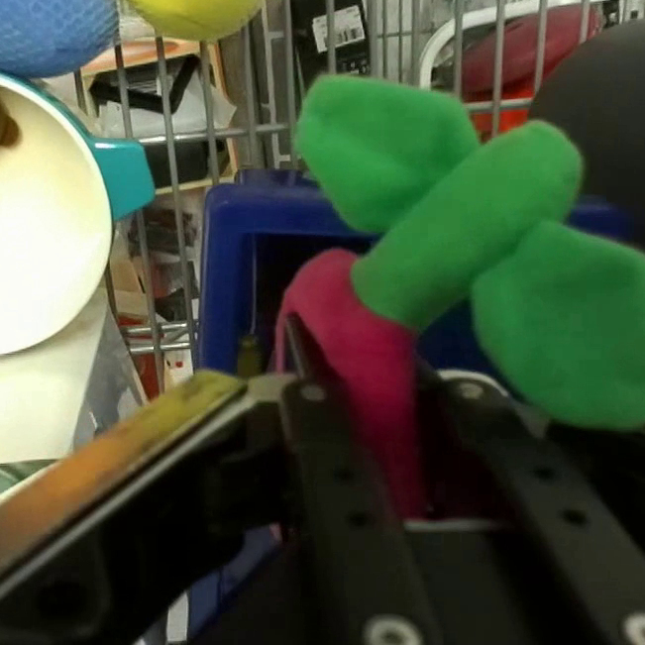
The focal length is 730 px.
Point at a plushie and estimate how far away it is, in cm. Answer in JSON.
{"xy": [462, 200], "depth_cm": 13.1}
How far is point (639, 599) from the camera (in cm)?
7.2
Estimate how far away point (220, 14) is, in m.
0.296
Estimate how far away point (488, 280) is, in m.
0.131
